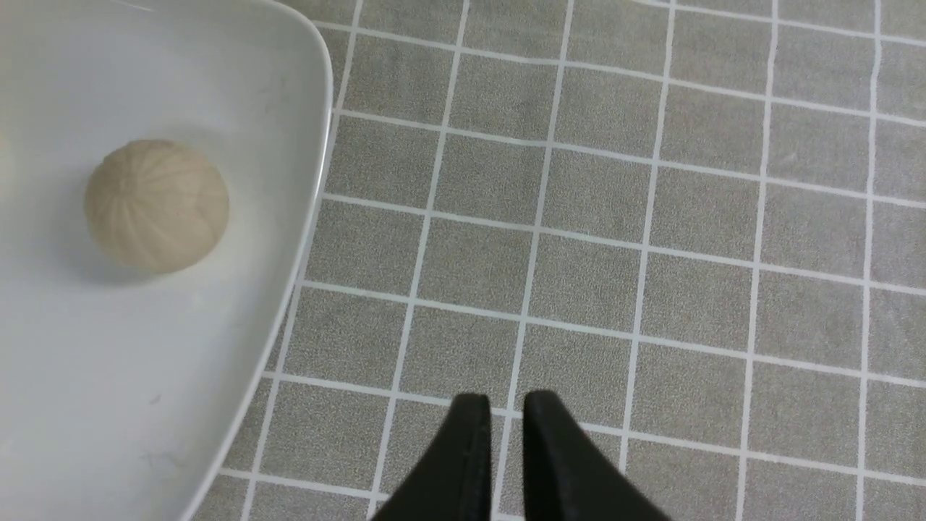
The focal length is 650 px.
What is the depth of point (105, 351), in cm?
26.7
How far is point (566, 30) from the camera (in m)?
0.314
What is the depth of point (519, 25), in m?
0.315
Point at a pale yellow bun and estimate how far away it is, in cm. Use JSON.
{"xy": [155, 197], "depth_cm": 24.6}
